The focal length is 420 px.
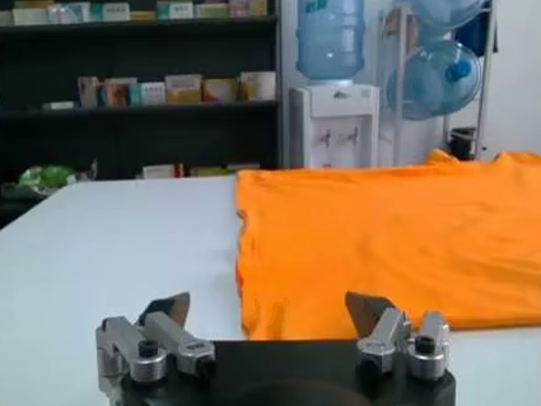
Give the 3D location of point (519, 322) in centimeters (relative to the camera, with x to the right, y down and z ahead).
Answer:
(16.2, 7.8, 27.7)

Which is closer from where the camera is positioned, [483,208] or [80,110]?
[483,208]

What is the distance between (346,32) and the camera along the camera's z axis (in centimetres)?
156.7

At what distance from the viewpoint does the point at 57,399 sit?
0.222m

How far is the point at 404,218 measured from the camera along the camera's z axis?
1.525 ft

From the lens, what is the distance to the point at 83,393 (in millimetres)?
225

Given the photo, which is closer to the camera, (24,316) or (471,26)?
(24,316)

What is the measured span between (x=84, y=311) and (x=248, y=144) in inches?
65.10

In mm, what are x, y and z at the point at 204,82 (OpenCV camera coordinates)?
(-285, -516, 1774)

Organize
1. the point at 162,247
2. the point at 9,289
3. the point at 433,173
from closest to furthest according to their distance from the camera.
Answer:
the point at 9,289 < the point at 162,247 < the point at 433,173

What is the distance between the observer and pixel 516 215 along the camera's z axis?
46.5 centimetres

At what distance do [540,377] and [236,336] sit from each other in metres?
0.175

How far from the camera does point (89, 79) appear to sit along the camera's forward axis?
1757 millimetres

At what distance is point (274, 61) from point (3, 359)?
167.5 cm

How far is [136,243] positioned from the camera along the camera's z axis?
42.8 cm

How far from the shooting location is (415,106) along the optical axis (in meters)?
1.655

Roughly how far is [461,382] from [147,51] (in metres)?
1.839

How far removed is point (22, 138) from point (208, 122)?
84.0cm

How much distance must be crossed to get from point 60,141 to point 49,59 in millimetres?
356

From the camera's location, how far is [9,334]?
0.280 m

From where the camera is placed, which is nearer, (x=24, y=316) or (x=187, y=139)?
(x=24, y=316)

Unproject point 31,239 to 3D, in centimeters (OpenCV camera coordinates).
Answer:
(-26.2, 4.0, 44.5)

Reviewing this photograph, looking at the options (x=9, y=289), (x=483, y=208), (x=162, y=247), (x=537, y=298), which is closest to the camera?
(x=537, y=298)
